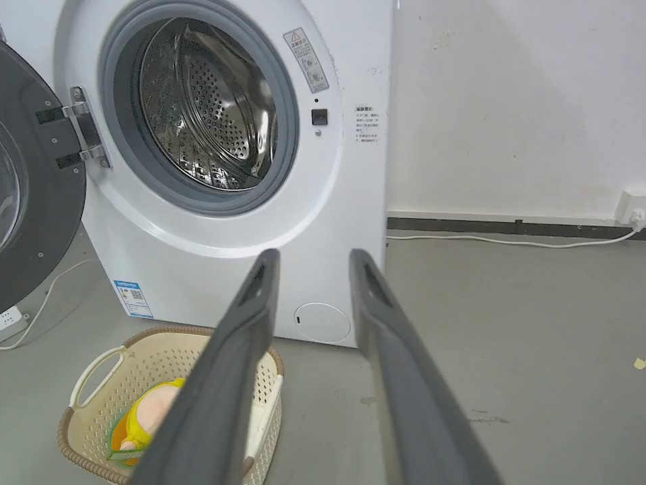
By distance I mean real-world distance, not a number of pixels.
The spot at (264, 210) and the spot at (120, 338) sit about 52.4 centimetres from each other.
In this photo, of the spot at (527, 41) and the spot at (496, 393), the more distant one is the spot at (527, 41).
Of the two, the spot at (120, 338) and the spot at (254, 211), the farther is the spot at (120, 338).
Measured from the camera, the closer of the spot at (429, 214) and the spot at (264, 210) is the spot at (264, 210).
